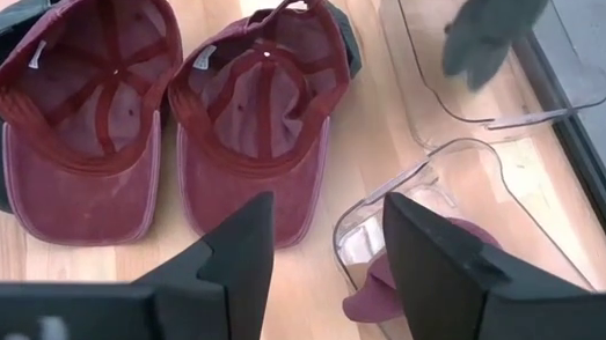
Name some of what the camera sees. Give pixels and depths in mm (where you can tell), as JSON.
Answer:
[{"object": "grey-green hat", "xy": [499, 5], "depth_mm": 304}, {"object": "clear bin", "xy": [432, 178]}]

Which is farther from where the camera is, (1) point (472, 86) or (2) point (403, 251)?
(1) point (472, 86)

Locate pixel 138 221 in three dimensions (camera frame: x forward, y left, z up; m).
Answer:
(0.387, 0.171, -0.053)

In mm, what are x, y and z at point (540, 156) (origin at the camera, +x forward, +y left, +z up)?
(445, -277, 16)

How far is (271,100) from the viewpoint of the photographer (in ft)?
1.395

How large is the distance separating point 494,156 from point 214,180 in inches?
12.62

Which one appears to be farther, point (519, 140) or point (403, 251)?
point (519, 140)

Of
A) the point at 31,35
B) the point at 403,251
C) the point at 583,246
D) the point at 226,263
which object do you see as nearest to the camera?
the point at 226,263

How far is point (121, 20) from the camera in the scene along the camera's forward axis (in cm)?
42.5

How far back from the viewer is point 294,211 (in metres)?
0.383

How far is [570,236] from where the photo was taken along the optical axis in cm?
41.7

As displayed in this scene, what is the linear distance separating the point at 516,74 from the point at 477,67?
0.574 feet

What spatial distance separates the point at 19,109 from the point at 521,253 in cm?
54.8

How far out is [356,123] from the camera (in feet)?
1.484

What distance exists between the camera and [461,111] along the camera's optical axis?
461 mm

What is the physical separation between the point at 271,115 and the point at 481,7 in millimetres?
231

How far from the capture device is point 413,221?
0.283 ft

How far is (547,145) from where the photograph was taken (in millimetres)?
449
